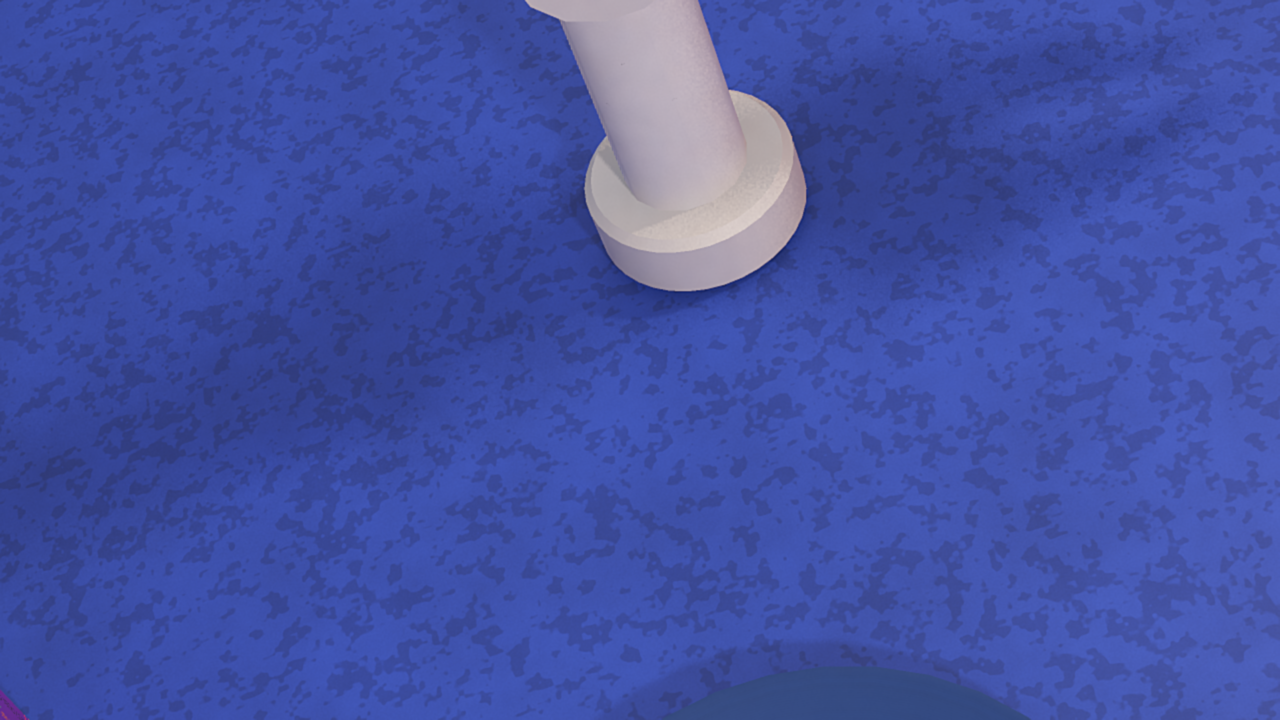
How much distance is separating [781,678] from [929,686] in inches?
2.22

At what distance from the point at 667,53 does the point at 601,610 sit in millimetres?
227

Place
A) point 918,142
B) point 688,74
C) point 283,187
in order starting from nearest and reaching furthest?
point 688,74 → point 918,142 → point 283,187

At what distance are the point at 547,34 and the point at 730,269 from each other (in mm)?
202

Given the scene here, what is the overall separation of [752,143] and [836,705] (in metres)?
0.276

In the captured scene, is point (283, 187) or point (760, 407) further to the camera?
point (283, 187)

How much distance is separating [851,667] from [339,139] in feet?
1.389

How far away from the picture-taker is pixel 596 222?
3.470 feet

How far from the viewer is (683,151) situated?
1.015 m

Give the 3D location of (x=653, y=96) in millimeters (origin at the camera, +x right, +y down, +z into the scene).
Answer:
(6, -108, 988)

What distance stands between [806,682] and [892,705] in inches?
1.33

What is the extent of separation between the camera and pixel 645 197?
3.431 ft

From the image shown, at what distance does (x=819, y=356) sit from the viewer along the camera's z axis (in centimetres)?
102.1

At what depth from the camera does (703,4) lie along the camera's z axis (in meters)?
1.168

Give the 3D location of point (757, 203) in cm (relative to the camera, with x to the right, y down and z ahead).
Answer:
(5.1, -6.7, 103.5)

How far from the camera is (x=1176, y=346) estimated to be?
0.976m

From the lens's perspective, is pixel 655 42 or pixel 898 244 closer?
pixel 655 42

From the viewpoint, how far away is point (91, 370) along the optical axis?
1128 millimetres

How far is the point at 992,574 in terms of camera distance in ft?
3.066

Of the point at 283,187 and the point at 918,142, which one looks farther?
the point at 283,187

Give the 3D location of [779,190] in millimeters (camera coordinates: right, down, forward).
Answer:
(60, -73, 1040)

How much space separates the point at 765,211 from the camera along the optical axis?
103.6cm

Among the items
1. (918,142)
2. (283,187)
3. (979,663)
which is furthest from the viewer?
(283,187)
